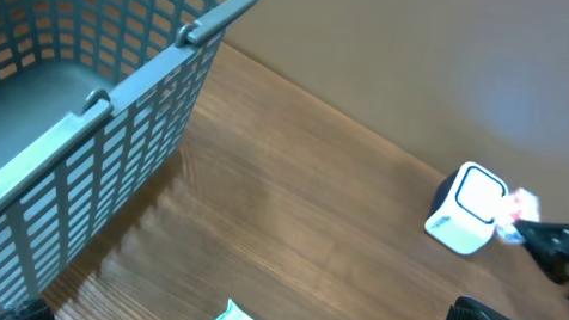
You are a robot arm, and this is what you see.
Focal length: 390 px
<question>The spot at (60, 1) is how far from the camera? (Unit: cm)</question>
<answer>47.7 cm, roughly.</answer>
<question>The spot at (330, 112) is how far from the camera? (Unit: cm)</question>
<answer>75.6 cm, roughly.</answer>
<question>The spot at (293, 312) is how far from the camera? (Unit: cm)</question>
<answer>47.5 cm, roughly.</answer>
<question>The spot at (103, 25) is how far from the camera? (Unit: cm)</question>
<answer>50.0 cm, roughly.</answer>
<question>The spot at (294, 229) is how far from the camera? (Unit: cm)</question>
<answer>55.4 cm, roughly.</answer>
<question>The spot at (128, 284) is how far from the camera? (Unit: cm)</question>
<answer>42.0 cm, roughly.</answer>
